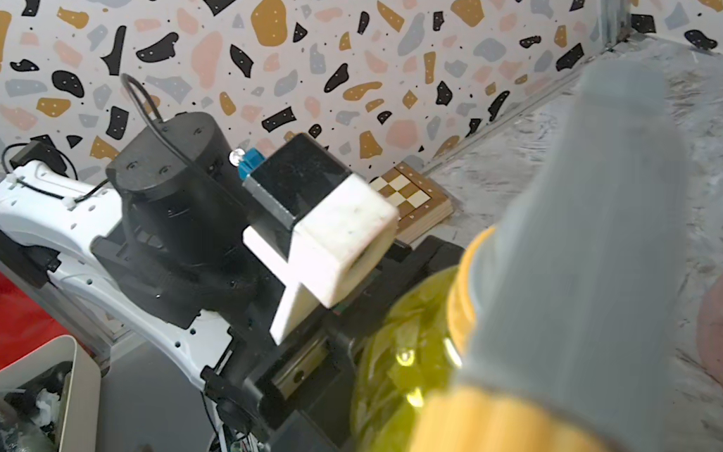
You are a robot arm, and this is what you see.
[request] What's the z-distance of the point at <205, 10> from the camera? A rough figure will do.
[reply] about 599 millimetres
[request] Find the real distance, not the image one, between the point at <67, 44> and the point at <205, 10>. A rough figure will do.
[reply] about 180 millimetres
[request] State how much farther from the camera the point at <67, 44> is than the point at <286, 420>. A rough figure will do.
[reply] about 354 millimetres
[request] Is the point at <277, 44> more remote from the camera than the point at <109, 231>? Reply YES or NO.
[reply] YES
